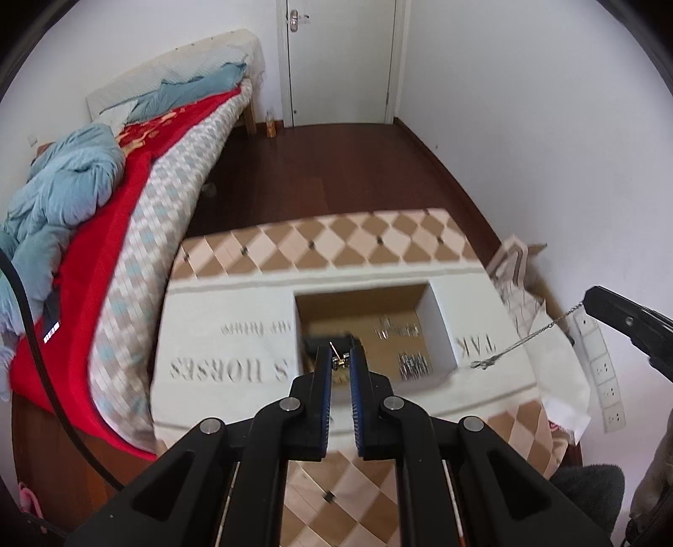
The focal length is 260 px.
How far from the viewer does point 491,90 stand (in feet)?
2.44

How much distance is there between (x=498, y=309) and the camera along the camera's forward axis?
37.6 centimetres

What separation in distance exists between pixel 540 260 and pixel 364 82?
5.982 feet

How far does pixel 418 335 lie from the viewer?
34.7cm

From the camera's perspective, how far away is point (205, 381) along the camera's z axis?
0.987 ft

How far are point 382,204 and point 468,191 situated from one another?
0.48 meters

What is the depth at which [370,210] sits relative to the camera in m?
1.19

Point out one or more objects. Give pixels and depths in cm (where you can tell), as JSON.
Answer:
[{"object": "bed", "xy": [126, 202], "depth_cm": 45.6}, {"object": "white door", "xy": [341, 59]}, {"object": "checkered table", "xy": [362, 236], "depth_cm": 45.7}, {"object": "chain", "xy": [530, 337]}, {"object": "wall power strip", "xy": [602, 370]}, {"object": "white jewelry box", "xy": [236, 333], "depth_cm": 34.5}]

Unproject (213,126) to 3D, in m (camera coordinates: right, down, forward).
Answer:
(-0.514, -0.656, 0.823)

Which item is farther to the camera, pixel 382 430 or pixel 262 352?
pixel 262 352

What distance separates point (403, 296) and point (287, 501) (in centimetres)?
30.3

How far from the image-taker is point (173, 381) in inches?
11.57

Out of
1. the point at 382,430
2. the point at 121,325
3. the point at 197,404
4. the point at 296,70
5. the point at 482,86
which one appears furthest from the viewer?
the point at 296,70

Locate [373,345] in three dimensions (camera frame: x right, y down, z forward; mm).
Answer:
(48, 81, 339)

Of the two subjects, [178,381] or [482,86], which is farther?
[482,86]

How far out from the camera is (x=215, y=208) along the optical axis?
1202 mm

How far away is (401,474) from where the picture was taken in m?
0.05

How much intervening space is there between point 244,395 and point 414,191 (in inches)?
52.05
